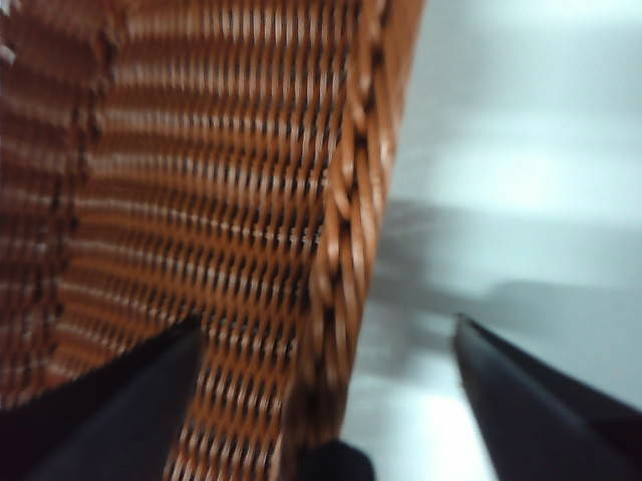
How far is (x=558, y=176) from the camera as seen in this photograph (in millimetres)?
157

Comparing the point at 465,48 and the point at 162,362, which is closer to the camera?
the point at 162,362

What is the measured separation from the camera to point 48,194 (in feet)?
0.748

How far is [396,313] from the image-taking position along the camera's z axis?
0.579 ft

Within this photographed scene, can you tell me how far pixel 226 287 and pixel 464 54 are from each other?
135mm

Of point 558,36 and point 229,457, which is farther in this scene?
point 229,457

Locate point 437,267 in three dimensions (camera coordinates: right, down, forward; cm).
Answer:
(4.1, 1.1, 17.1)

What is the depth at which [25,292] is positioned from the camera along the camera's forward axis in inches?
8.78

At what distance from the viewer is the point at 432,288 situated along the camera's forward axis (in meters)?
0.172

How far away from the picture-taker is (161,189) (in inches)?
8.45

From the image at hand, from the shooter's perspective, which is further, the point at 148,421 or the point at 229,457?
the point at 229,457

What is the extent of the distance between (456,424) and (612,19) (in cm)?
15.2

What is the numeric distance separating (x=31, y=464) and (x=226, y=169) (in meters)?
0.150

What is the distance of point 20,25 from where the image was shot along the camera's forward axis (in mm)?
210

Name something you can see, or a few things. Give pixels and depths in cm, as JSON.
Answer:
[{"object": "basket", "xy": [231, 201], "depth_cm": 19.9}]

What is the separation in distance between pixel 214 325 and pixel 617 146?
168 mm

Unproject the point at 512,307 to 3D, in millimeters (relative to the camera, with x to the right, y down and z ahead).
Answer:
(65, 24, 160)

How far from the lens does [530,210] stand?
0.525 ft
